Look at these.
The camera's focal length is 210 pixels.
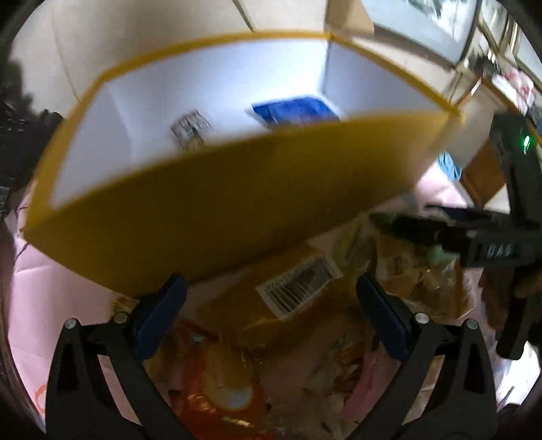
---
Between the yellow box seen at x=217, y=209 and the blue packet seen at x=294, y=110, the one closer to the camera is the yellow box.
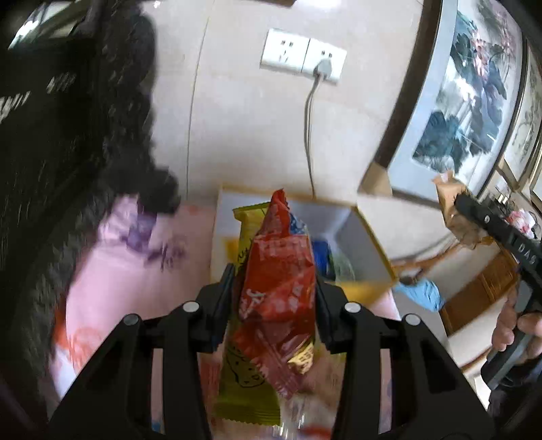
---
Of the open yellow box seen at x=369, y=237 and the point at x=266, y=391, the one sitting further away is the open yellow box seen at x=369, y=237.
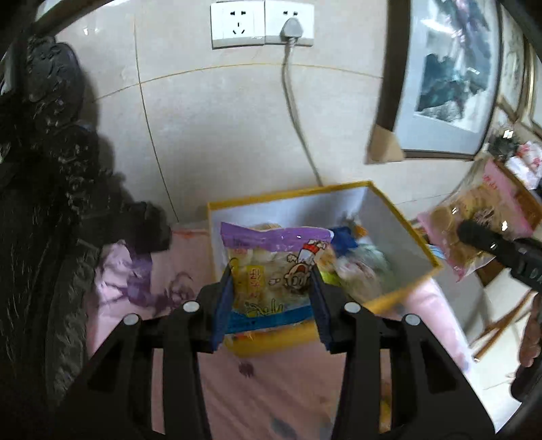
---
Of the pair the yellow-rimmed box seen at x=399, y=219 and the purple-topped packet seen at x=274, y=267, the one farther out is the yellow-rimmed box.
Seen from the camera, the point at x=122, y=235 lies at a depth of 0.352 meters.
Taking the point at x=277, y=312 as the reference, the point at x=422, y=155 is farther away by 0.365 meters.
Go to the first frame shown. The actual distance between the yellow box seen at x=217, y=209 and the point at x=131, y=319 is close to 0.061 meters.
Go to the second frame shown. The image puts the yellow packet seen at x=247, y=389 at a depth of 0.081 meters.
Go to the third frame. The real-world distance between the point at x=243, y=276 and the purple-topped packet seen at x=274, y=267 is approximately 0.016 meters.
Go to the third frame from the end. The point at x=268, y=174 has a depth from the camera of 0.079 meters.
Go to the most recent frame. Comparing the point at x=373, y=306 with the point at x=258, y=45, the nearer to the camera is the point at x=373, y=306.
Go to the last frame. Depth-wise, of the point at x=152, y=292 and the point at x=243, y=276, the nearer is the point at x=243, y=276.
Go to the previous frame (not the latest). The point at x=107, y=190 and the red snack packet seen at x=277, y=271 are 0.488 meters apart.
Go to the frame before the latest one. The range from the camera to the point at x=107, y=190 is 0.376 meters.
